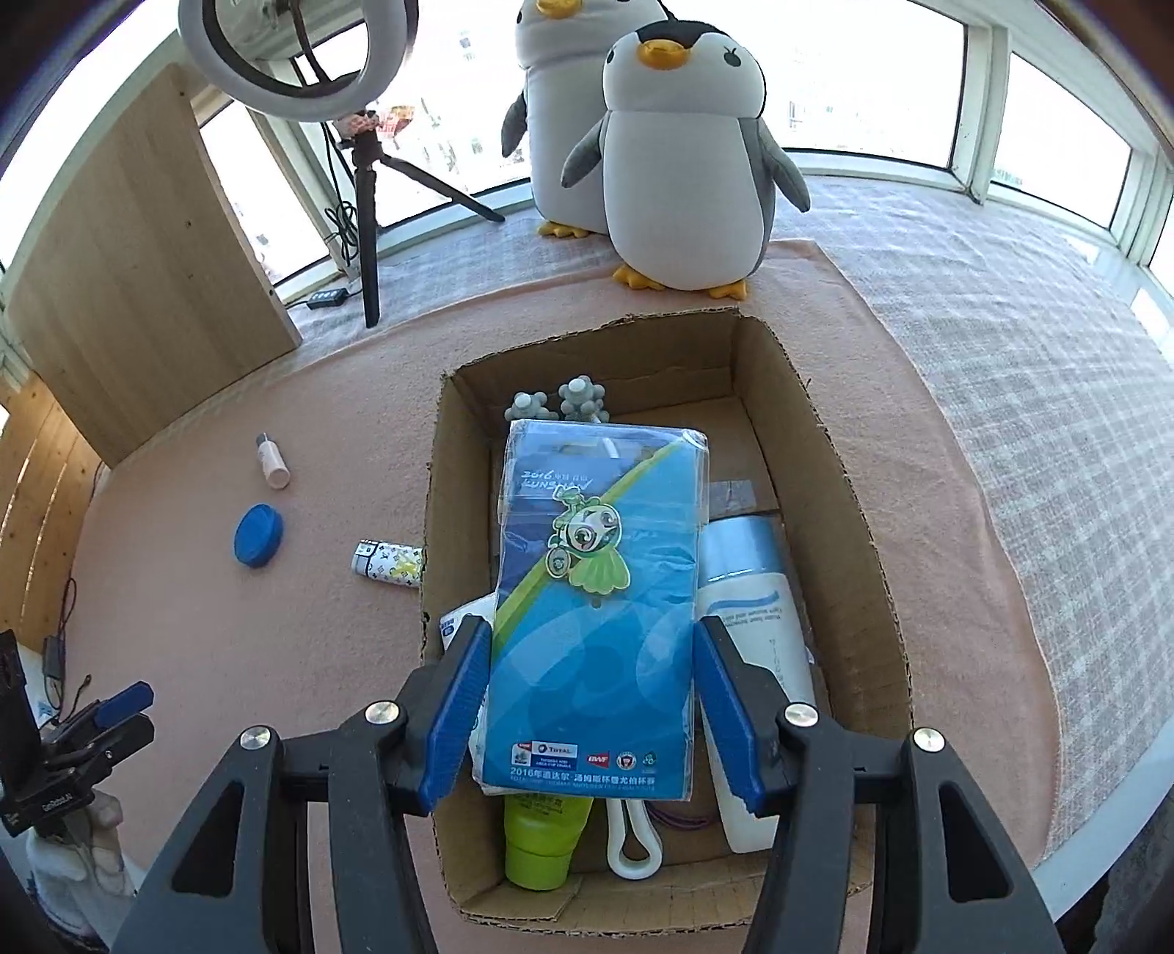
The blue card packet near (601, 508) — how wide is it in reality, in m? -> 0.053 m
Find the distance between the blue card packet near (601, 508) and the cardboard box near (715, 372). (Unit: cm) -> 15.8 cm
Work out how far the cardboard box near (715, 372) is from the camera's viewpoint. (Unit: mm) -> 245 mm
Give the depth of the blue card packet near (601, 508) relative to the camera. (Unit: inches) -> 4.9 in
